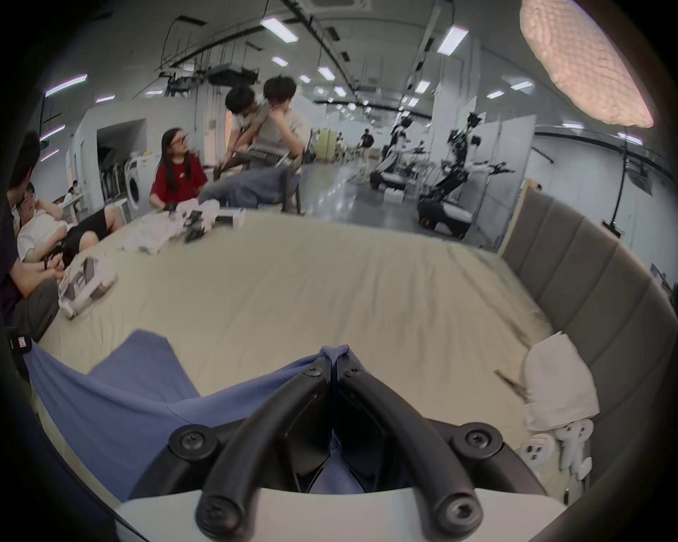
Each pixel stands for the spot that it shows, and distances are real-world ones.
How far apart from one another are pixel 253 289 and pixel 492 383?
542 millimetres

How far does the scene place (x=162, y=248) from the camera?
520mm

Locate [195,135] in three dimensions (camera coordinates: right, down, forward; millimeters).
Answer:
(-5018, -4755, 4716)

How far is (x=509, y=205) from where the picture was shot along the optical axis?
5.734 feet

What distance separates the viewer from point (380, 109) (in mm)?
5101

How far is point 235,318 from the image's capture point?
356mm

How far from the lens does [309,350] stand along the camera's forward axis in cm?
32.6

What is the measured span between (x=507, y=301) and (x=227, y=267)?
81.4cm

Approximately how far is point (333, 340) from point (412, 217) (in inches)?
101.53

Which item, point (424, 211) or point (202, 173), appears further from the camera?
point (424, 211)

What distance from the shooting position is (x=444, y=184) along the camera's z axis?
203.3cm

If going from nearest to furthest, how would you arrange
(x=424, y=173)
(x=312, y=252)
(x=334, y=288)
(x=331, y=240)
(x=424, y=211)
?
(x=334, y=288) → (x=312, y=252) → (x=331, y=240) → (x=424, y=211) → (x=424, y=173)

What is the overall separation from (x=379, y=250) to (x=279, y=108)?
1.199 meters

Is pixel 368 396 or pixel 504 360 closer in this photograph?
pixel 368 396

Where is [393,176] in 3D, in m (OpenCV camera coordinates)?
(1.012, -1.779, 3.405)

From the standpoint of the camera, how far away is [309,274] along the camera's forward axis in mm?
498

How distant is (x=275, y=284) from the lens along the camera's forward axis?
0.452 meters

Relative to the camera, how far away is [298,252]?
578 mm

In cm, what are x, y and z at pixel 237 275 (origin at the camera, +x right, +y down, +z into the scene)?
(-25.7, 0.9, 46.4)

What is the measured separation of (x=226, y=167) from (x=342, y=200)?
6.497ft

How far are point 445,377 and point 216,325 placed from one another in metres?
0.437

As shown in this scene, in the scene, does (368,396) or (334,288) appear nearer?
(368,396)

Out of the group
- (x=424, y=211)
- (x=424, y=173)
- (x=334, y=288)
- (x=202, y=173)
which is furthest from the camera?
(x=424, y=173)
